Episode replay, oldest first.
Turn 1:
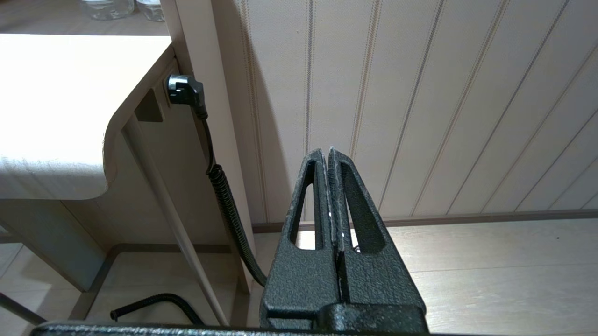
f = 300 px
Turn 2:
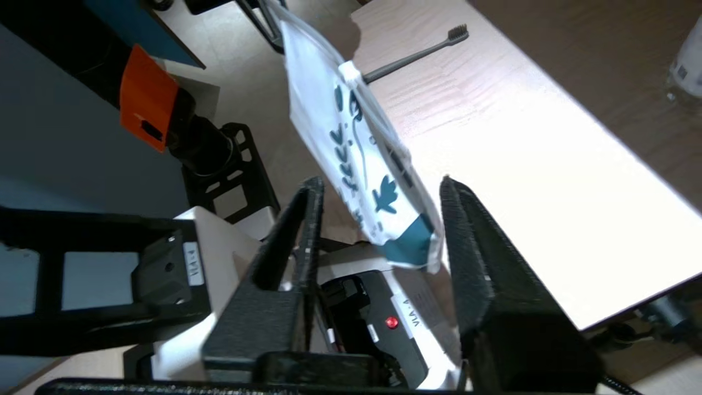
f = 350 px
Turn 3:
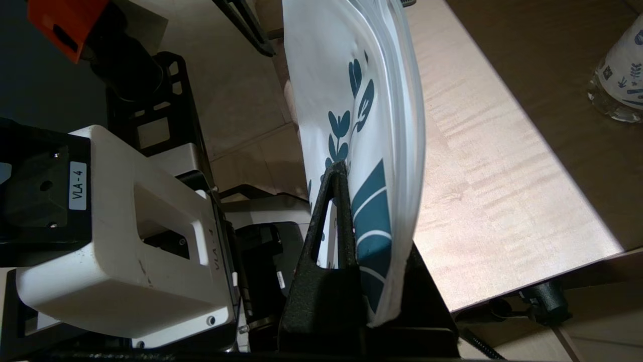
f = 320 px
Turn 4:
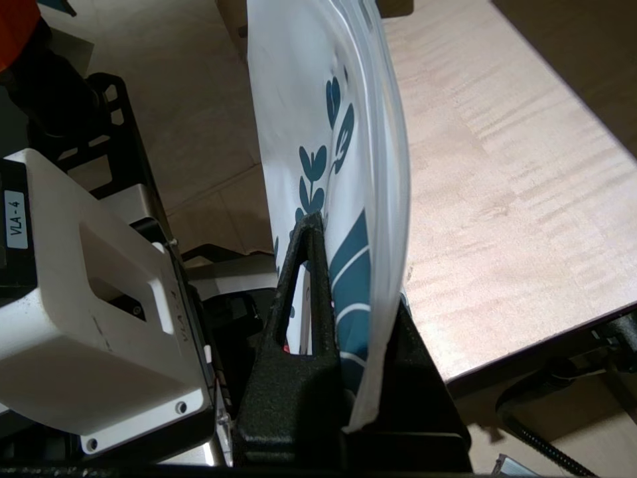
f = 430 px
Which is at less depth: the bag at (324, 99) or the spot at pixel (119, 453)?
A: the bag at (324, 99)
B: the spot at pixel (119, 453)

A

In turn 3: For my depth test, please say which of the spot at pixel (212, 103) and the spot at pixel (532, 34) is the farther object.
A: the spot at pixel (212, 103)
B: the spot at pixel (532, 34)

A

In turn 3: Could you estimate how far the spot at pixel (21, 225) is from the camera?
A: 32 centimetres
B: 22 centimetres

B

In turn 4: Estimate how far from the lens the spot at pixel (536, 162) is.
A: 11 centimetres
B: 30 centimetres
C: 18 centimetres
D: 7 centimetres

B

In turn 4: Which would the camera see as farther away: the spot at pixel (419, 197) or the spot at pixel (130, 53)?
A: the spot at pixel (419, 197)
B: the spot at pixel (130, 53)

B

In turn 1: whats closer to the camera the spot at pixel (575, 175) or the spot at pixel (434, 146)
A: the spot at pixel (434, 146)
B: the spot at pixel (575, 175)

A

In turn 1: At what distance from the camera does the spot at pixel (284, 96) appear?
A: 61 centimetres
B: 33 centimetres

A

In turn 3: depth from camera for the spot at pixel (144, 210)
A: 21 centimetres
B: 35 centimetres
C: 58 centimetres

B

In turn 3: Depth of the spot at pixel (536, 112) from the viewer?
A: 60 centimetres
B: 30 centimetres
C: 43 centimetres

B

